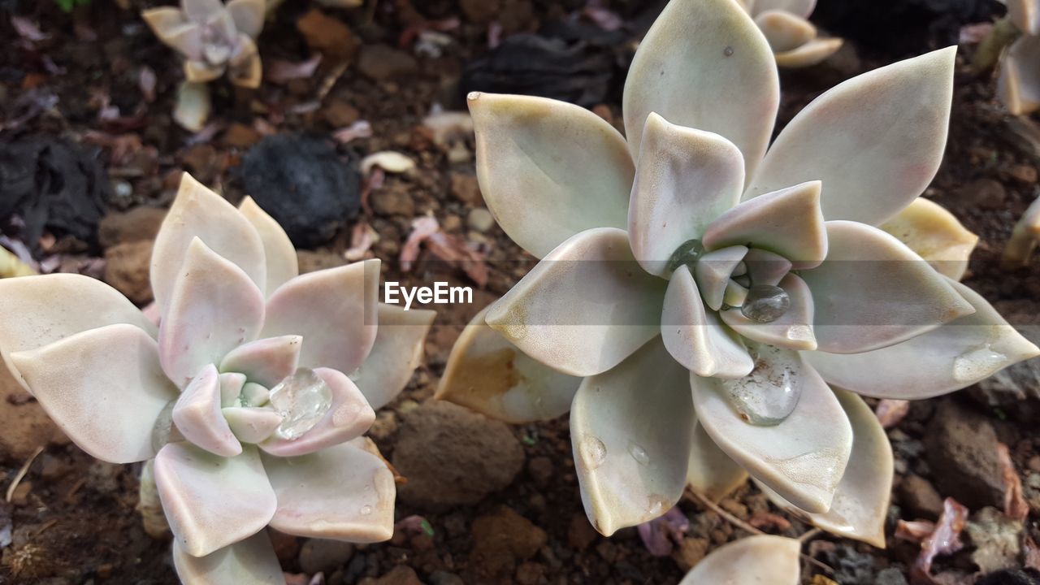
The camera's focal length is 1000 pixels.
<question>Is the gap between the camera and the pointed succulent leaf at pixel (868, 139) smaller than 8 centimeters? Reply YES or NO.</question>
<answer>NO</answer>
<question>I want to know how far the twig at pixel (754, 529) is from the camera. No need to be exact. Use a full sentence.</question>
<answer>From the viewpoint of this photo, the twig at pixel (754, 529) is 18 centimeters away.</answer>
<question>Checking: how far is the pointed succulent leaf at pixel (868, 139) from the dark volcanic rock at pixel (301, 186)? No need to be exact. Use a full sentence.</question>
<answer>The distance from the pointed succulent leaf at pixel (868, 139) to the dark volcanic rock at pixel (301, 186) is 12 centimeters.</answer>
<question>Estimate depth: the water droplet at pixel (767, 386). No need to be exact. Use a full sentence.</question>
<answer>The water droplet at pixel (767, 386) appears at a camera distance of 15 centimeters.</answer>
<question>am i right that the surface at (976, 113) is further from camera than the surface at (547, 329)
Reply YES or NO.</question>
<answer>YES</answer>
